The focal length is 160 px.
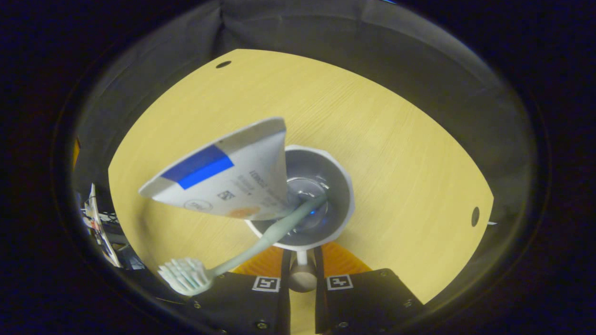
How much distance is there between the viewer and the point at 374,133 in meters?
0.23

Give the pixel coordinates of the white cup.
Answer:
(329, 164)

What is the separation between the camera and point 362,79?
0.28 m

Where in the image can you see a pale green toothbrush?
(184,275)

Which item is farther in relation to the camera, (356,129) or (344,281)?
(356,129)

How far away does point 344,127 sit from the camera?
9.15 inches

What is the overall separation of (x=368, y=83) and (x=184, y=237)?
0.53 metres

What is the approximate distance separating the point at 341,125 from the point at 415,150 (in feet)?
0.49

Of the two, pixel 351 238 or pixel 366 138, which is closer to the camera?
pixel 351 238

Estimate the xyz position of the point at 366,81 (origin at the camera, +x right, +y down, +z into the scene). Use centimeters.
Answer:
(16.0, -23.3, 28.0)

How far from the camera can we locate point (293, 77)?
0.29 m

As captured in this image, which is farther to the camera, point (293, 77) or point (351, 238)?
point (293, 77)

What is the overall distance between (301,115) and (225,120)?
0.14m

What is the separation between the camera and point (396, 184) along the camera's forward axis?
202 mm

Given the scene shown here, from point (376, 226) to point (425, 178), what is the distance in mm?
142

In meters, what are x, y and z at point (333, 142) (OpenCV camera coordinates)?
(0.053, -0.043, 0.224)

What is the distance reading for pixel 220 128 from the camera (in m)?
0.25

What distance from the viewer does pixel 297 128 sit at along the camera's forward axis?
233 mm

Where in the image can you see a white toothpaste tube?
[225, 181]

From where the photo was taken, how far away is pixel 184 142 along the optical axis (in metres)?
0.25
